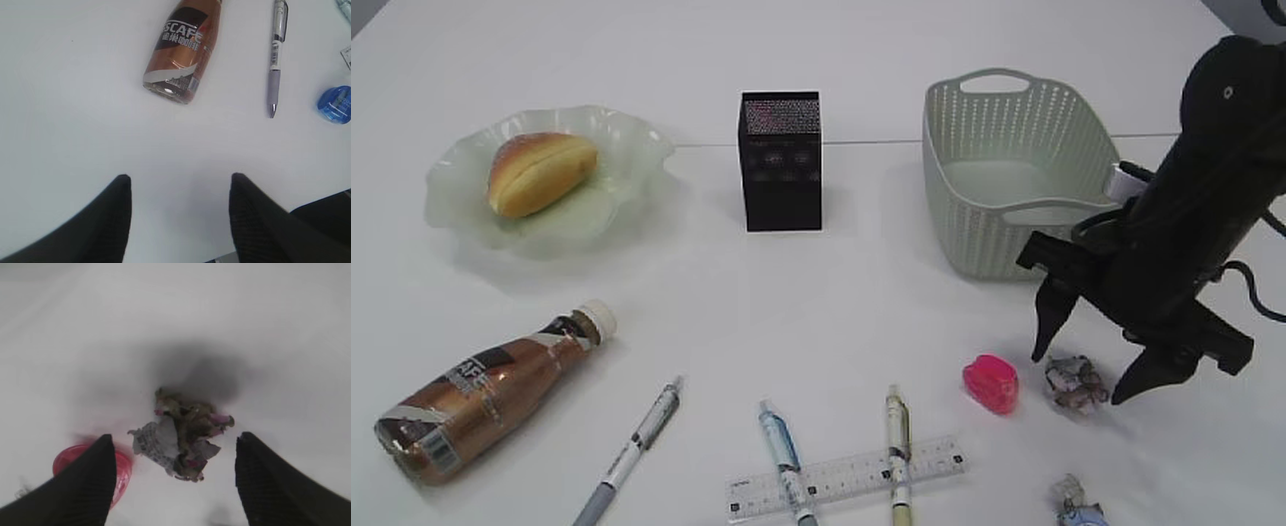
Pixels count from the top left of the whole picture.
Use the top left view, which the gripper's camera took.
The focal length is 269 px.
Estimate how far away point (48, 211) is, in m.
0.31
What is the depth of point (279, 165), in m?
0.32
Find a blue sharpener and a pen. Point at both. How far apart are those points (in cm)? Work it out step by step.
Blue sharpener: pixel (336, 104), depth ≈ 30.7 cm
Pen: pixel (276, 54), depth ≈ 31.1 cm
Gap in the image plane ≈ 8.7 cm
Depth gap = 31.1 - 30.7 = 0.4 cm
Straight-line distance = √(gap in the image plane² + depth gap²) = √(8.7² + 0.4²) = 8.7 cm
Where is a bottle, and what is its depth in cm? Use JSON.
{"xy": [181, 49], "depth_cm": 25.9}
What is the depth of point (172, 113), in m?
0.32
